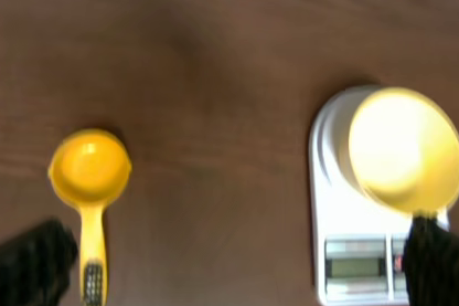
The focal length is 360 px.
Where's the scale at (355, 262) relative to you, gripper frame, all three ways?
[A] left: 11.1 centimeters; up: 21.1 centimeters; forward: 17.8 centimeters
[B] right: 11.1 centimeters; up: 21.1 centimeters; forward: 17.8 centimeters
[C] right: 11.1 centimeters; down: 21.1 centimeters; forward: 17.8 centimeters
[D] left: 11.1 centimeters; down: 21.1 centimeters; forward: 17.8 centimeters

C

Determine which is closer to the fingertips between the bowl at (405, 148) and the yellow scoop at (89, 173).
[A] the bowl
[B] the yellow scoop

B

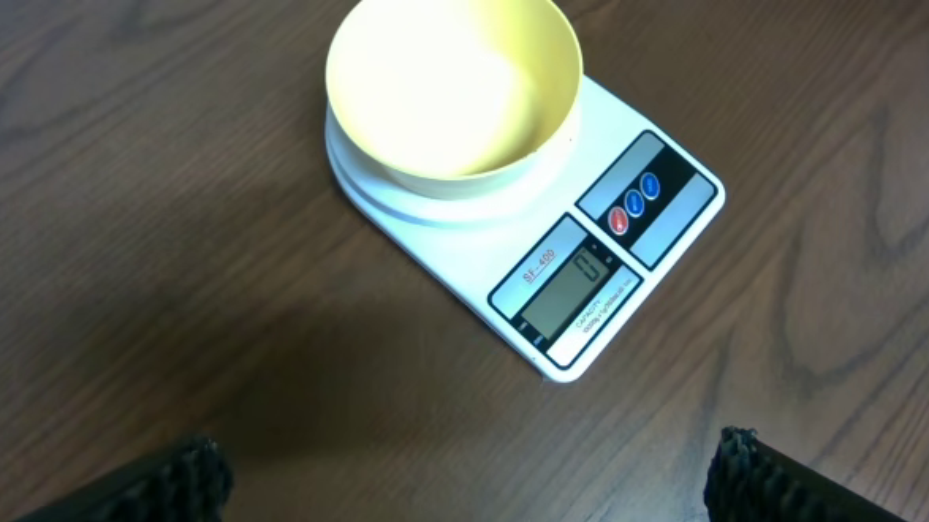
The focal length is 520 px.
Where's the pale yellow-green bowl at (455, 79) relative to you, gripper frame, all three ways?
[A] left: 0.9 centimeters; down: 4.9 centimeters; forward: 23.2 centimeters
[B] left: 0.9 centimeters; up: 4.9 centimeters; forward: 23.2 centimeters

B

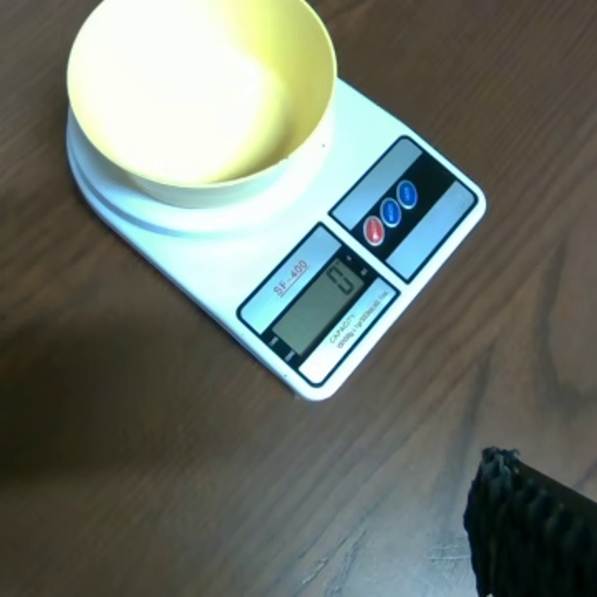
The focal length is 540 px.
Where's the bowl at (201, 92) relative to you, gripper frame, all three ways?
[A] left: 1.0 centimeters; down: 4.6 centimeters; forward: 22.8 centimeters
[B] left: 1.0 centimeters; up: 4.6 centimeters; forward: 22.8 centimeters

B

